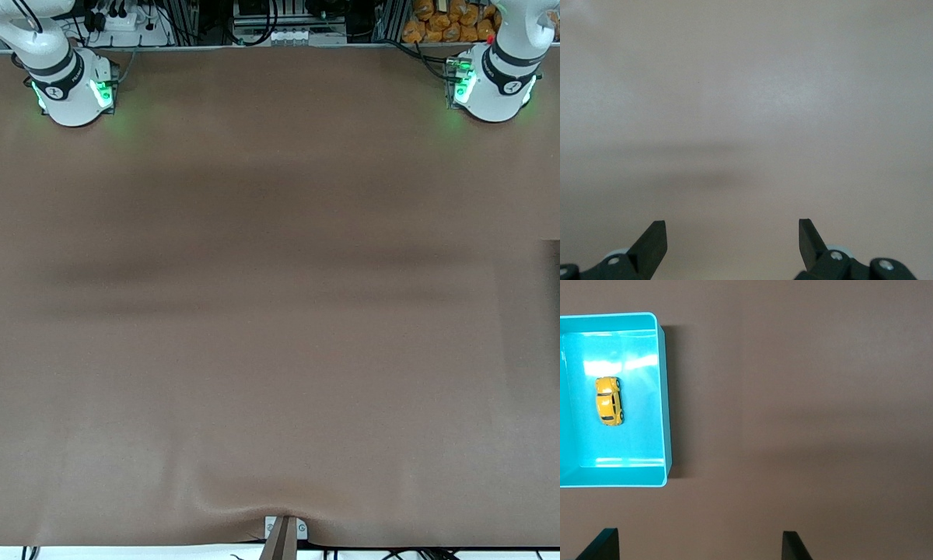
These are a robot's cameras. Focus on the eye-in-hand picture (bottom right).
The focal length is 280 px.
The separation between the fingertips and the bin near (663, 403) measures 40.3 cm.
